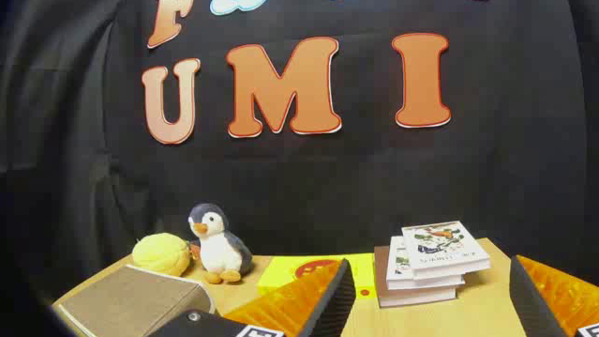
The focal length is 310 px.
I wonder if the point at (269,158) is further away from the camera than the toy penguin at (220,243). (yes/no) Yes.
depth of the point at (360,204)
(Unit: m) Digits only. 0.879
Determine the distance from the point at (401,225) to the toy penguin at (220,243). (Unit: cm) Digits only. 51.3
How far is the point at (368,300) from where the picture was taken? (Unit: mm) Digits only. 569
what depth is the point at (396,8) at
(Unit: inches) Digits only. 29.6
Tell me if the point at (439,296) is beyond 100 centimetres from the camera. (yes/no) No.
